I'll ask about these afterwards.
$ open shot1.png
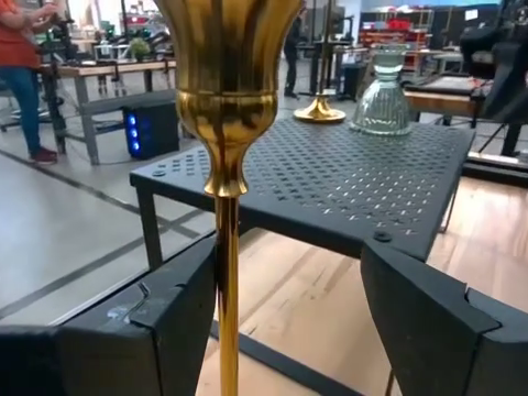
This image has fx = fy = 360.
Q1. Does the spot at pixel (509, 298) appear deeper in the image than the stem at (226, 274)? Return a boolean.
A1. true

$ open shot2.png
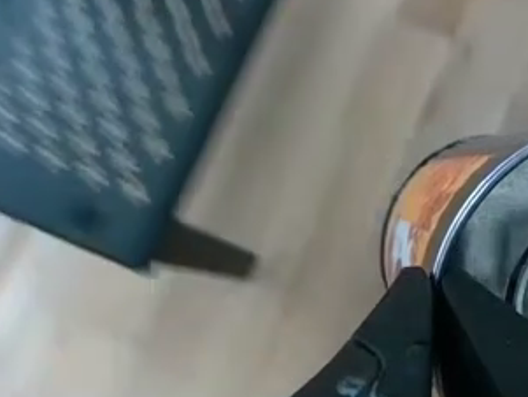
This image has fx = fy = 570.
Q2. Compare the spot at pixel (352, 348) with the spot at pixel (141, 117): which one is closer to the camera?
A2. Out of the spot at pixel (352, 348) and the spot at pixel (141, 117), closest to the camera is the spot at pixel (352, 348).

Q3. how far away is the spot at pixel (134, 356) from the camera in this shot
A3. The distance from the camera to the spot at pixel (134, 356) is 32.5 cm.

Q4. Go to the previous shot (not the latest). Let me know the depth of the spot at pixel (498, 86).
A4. The z-distance from the camera to the spot at pixel (498, 86) is 36.8 cm.

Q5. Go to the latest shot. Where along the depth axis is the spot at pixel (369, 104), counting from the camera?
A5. The estimated depth of the spot at pixel (369, 104) from the camera is 32.6 cm.

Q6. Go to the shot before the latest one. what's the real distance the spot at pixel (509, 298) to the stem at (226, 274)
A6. From the spot at pixel (509, 298) to the stem at (226, 274) it is 36.8 cm.

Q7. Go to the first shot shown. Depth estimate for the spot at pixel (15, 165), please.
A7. The spot at pixel (15, 165) is at a depth of 315.8 cm.

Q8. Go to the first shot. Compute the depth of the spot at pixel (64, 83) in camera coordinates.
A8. The camera depth at the spot at pixel (64, 83) is 341.0 cm.

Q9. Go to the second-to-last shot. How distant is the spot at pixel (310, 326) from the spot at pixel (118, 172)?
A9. As the crow flies, the spot at pixel (118, 172) to the spot at pixel (310, 326) is 305.0 cm.

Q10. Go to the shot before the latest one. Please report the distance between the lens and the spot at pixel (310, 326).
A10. The spot at pixel (310, 326) lies at roughly 31.5 cm from the camera.

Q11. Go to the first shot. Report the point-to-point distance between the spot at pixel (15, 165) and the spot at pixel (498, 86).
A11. Measured in 3D, the distance from the spot at pixel (15, 165) to the spot at pixel (498, 86) is 374.1 cm.

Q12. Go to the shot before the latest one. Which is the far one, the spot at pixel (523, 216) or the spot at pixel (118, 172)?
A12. For the spot at pixel (523, 216) versus the spot at pixel (118, 172), the deeper object is the spot at pixel (118, 172).

